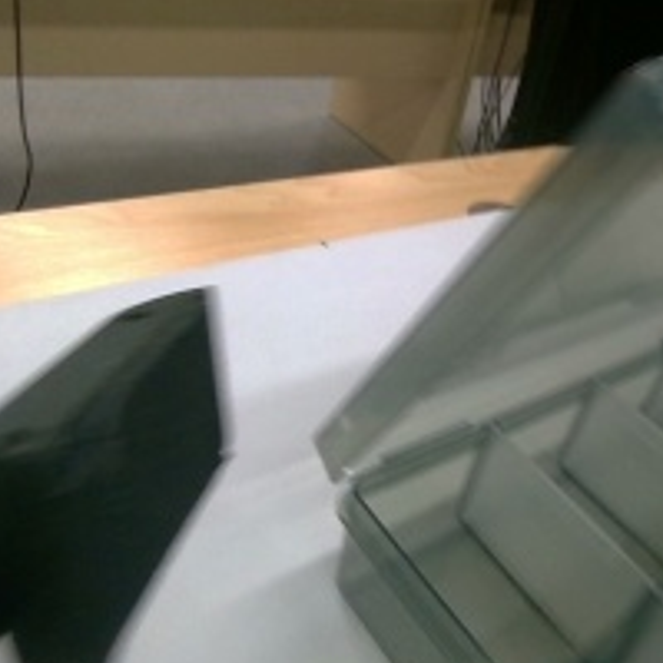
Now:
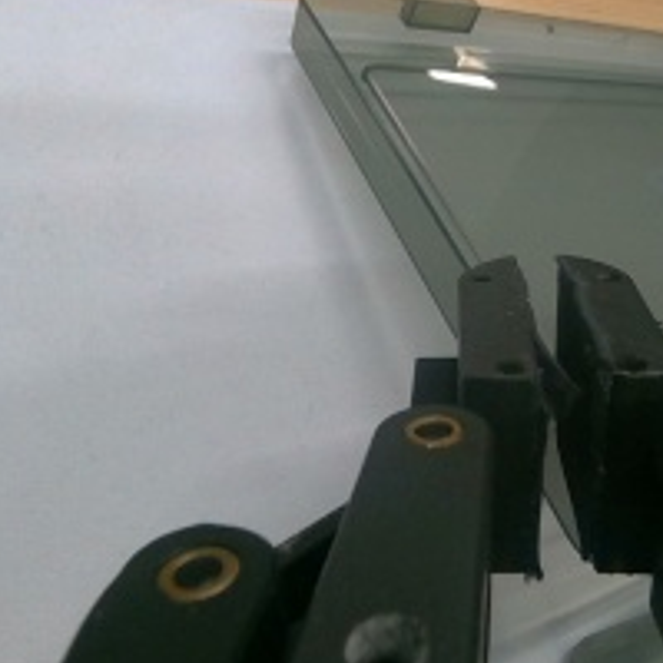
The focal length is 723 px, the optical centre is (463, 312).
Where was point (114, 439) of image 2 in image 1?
hidden
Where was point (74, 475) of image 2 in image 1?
hidden
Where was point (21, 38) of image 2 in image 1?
out of view
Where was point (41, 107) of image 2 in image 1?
out of view
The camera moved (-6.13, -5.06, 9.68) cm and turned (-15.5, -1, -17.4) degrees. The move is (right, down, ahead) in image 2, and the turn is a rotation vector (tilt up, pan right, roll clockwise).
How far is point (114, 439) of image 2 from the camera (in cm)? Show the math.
In image 1: hidden, so can't triangulate
Estimated depth ≈ 10.8 cm
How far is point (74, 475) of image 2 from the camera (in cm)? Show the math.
In image 1: hidden, so can't triangulate
Estimated depth ≈ 10.2 cm
